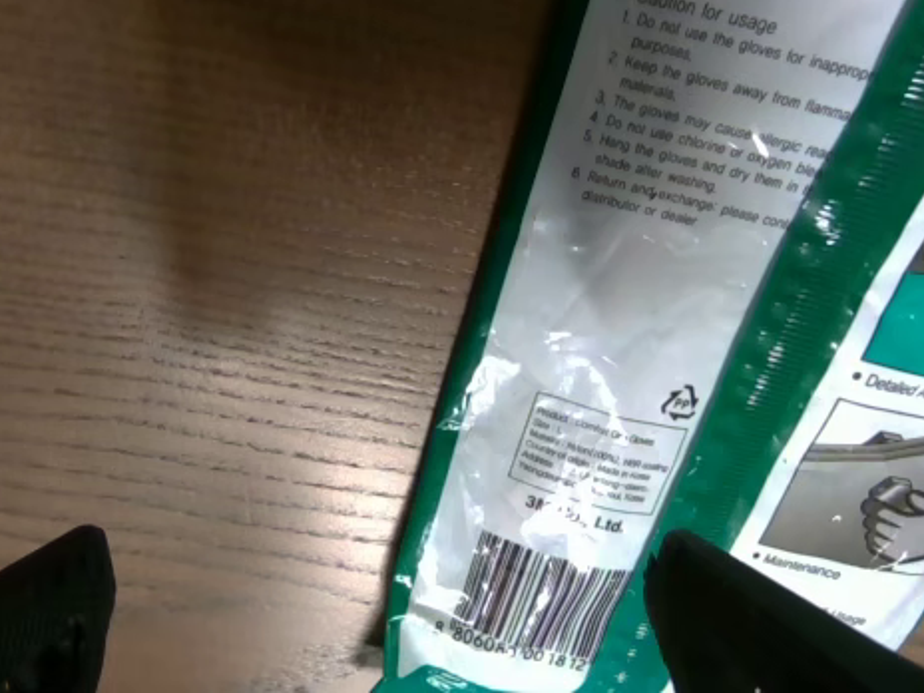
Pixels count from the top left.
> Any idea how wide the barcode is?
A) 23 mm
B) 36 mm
B) 36 mm
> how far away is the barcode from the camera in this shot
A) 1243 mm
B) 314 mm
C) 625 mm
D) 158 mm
D) 158 mm
